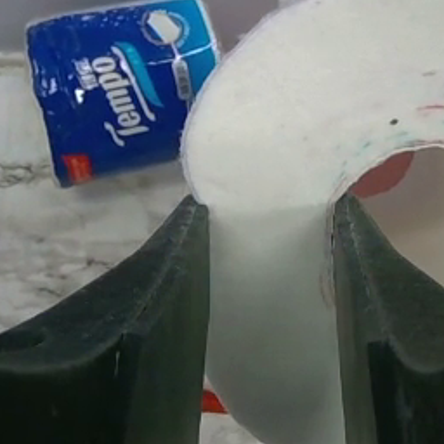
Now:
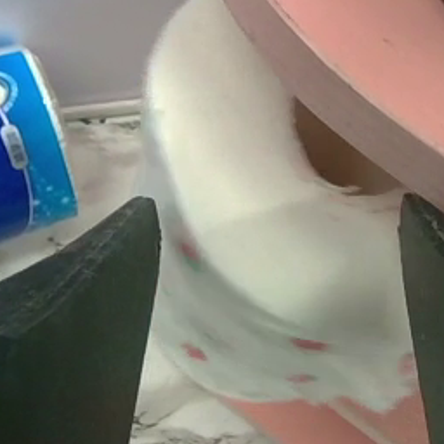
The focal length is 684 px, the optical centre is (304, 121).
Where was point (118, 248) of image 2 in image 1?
on the gripper
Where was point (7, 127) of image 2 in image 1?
[178, 61]
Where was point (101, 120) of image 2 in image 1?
hidden
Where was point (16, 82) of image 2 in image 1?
[188, 23]
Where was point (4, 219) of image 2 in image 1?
[162, 144]
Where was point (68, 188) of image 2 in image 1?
hidden
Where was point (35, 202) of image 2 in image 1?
hidden
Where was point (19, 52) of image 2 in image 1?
out of view
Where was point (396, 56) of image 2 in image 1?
out of view
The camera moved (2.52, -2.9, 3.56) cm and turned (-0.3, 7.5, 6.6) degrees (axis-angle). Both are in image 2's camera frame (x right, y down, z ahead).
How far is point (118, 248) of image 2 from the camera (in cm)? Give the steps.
In image 1: it moves with the camera, so can't triangulate
Estimated depth ≈ 11.4 cm
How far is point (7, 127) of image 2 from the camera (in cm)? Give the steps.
In image 1: (178, 61)
Lens distortion: small
With the camera's turn undone = (178, 61) rotated by (0.3, -7.5, -6.6) degrees = (76, 76)
Disparity in x = 76 - 7 = 69 px
Pixels from centre = 76 - 304 = -228 px
Depth = (focal length * move right - pixels from centre * move ahead) / disparity = (684 * 2.52 - (-228) * 3.56) / 69 = (1723.68 - (-811.68)) / 69 = 2535.36 / 69 = 36.7 cm
